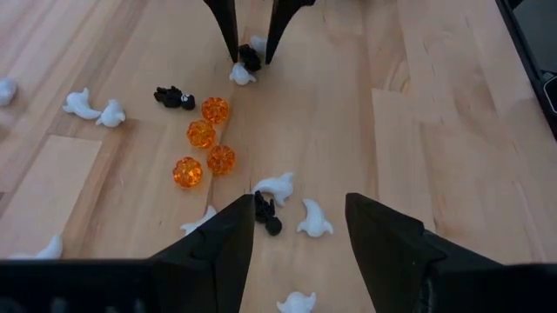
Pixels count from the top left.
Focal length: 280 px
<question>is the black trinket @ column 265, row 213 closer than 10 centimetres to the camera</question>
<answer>No.</answer>
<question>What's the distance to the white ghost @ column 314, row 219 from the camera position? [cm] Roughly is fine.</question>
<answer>21 centimetres.</answer>
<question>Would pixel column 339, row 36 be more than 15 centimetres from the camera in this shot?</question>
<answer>Yes.</answer>
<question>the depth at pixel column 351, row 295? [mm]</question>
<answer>197 millimetres.</answer>
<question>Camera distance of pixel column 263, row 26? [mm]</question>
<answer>313 millimetres.</answer>
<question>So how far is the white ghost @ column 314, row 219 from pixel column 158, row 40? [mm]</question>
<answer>235 millimetres.</answer>
